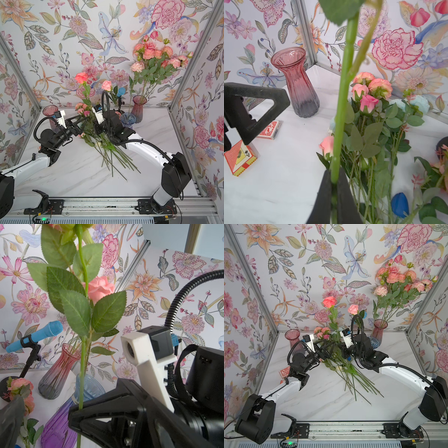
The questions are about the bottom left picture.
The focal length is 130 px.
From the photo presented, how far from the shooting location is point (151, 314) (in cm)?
80.6

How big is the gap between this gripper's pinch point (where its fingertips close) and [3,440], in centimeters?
5.6

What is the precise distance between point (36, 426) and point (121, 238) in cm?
86.1

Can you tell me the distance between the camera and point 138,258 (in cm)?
86.5

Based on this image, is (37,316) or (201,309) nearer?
(37,316)

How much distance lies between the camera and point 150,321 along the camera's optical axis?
801 millimetres

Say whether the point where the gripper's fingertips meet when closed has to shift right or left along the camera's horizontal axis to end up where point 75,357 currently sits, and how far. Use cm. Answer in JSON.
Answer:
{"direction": "left", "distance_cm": 12.7}

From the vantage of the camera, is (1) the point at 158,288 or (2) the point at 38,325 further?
(1) the point at 158,288

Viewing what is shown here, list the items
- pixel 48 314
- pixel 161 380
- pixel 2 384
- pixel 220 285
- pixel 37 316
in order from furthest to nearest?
pixel 220 285 > pixel 48 314 > pixel 37 316 > pixel 2 384 > pixel 161 380

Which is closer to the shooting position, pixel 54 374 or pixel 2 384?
pixel 2 384

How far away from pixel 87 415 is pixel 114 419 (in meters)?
0.034

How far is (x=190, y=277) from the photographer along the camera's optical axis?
2.529ft

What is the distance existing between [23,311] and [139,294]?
2.223ft

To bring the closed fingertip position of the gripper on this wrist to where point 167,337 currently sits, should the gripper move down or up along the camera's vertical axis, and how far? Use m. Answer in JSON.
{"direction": "up", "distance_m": 0.047}

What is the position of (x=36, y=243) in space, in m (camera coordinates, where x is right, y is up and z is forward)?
(-0.240, 0.277, 0.354)

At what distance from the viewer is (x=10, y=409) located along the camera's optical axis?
0.069 metres

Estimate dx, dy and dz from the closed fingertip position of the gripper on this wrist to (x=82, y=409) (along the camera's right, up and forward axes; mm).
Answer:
(-14, -31, 48)

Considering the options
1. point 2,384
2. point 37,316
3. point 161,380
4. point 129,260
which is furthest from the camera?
point 129,260

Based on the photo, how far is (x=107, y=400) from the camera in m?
0.158

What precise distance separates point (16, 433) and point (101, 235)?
679 mm

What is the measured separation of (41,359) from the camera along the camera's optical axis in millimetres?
624

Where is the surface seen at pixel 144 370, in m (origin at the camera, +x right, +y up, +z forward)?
(0.033, -0.035, 0.151)

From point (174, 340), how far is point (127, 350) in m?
0.054

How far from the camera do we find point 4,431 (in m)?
0.064

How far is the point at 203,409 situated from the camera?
0.591 ft

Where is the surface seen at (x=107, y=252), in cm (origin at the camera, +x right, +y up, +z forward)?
(-2.6, 39.9, 64.1)

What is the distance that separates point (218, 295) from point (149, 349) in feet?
2.523
